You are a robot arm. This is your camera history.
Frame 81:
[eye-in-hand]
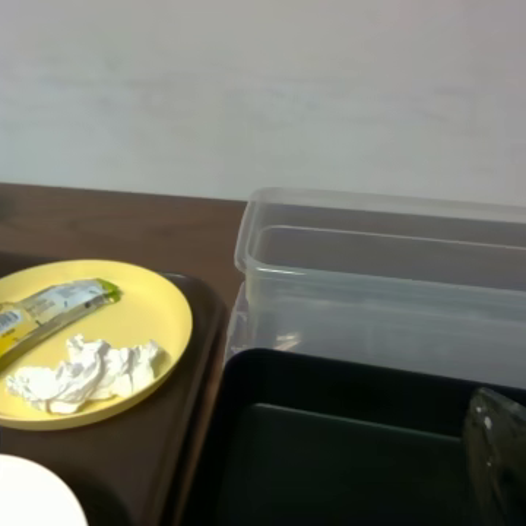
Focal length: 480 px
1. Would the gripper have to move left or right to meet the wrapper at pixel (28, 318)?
left
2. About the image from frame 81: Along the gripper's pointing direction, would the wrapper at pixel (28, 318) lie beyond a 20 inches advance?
No.
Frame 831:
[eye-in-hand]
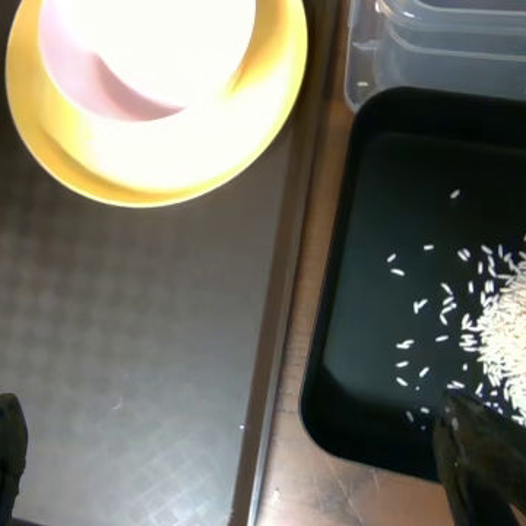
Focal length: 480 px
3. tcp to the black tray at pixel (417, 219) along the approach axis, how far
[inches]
7.2
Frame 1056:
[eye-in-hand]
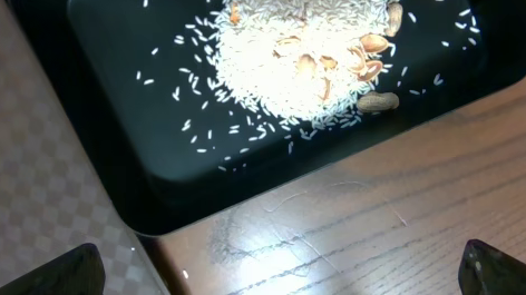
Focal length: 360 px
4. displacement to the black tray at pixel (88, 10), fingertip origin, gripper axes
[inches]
left by 5.2; up by 2.0; forward by 7.6
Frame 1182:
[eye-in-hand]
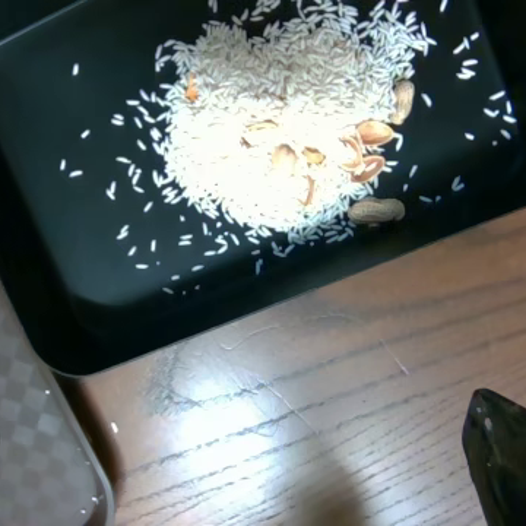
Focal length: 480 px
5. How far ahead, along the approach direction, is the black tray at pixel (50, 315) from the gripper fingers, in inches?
5.6
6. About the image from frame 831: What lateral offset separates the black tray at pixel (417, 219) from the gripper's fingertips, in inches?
right by 4.3
